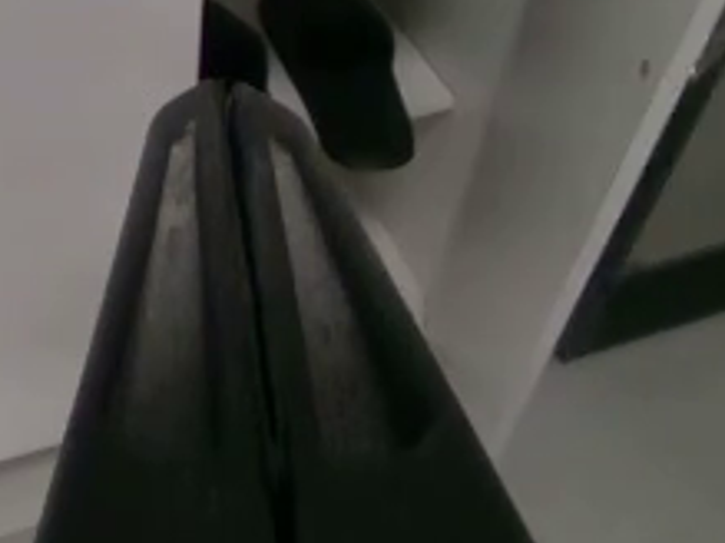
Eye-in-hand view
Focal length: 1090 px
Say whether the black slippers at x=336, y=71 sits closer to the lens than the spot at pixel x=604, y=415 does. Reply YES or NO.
YES
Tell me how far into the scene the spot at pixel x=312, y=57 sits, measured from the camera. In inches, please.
I'd estimate 32 in.
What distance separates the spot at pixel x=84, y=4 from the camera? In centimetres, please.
It's roughly 51 cm from the lens.
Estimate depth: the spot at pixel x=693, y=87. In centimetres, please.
Somewhere near 84 cm.
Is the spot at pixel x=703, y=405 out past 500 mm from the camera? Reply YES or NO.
YES
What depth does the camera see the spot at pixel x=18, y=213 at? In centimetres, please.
Its depth is about 60 cm.
